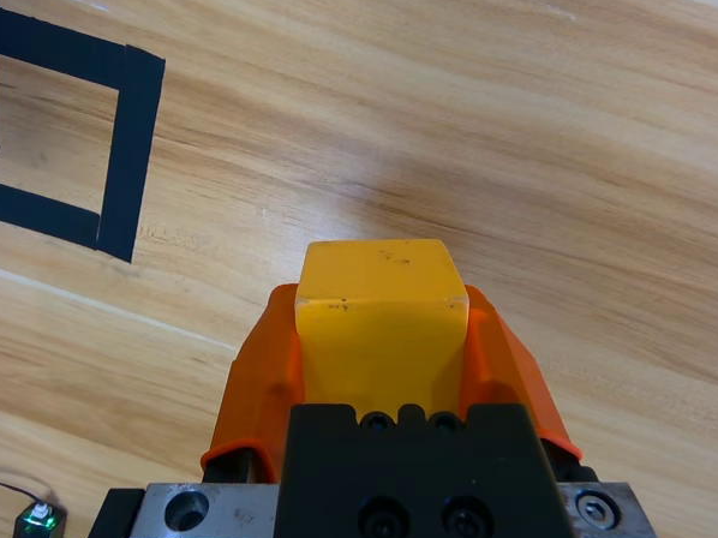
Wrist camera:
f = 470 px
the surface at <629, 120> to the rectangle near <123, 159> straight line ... 23 cm
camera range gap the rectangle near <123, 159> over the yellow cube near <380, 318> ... 11 cm
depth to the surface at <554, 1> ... 19 cm
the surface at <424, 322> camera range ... 12 cm
